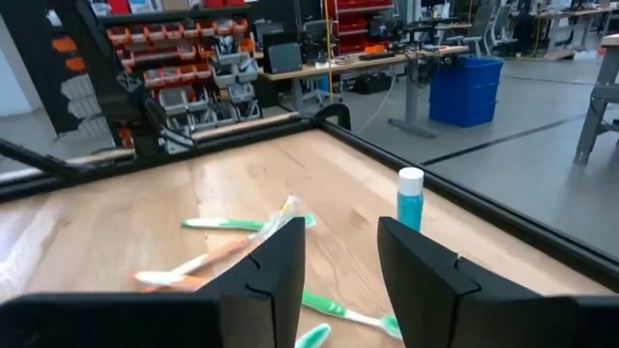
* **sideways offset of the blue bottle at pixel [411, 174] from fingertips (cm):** right 8.4
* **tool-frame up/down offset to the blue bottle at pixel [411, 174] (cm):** down 4.7
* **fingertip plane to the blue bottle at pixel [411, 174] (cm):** 18.3
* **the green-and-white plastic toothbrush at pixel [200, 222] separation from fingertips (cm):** 34.4
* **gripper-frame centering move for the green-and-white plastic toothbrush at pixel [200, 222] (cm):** left 15.7, down 14.7
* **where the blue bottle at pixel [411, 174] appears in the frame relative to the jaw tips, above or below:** above
